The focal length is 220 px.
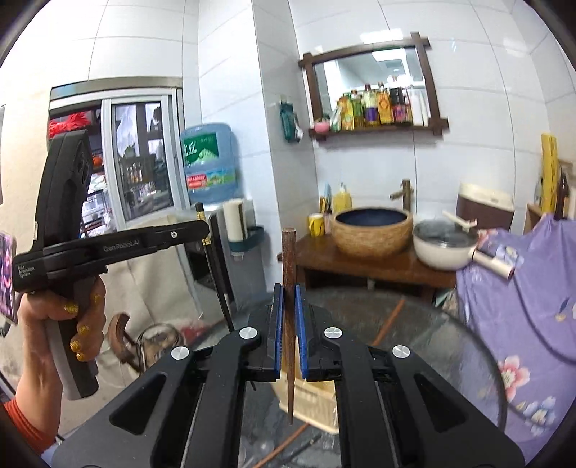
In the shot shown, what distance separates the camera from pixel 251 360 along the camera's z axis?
7.0 centimetres

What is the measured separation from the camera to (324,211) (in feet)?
4.164

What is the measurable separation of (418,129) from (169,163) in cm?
130.7

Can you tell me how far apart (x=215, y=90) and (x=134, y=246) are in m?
1.268

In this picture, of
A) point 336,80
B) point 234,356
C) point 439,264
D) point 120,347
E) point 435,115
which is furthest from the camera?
point 336,80

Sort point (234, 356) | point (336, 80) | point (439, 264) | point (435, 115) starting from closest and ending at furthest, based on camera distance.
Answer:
point (234, 356) → point (439, 264) → point (435, 115) → point (336, 80)

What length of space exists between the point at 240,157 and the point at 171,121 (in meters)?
0.490

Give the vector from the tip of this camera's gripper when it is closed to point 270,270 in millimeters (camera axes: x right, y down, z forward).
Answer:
(-93, 178, 1086)

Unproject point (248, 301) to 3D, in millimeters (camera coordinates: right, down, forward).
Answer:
(-213, 385, 1172)

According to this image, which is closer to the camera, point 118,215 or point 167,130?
point 118,215

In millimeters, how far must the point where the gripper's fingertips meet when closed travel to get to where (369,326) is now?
492

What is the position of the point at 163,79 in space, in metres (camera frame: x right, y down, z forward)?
(-0.709, -0.871, 0.891)

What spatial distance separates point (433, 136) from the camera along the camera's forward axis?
0.858m

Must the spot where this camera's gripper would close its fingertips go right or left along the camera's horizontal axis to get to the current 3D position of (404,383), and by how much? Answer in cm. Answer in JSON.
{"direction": "right", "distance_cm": 3.5}

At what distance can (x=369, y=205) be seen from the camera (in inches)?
46.77

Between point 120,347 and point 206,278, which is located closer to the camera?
point 120,347

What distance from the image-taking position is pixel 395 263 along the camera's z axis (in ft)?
2.609

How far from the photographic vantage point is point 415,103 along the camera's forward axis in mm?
785

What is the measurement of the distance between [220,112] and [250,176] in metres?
0.423

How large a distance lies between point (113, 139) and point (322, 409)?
130.2cm

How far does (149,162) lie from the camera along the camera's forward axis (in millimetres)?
1012

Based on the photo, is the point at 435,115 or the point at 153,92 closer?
the point at 435,115

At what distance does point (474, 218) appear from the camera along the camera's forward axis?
66.3 cm

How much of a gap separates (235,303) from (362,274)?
25.65 inches

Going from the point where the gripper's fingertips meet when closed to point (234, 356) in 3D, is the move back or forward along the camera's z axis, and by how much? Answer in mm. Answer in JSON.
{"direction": "back", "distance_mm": 62}

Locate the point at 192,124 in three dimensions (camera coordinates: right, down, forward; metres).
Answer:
(-0.566, -0.644, 1.128)

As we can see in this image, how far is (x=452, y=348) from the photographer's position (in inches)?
14.15
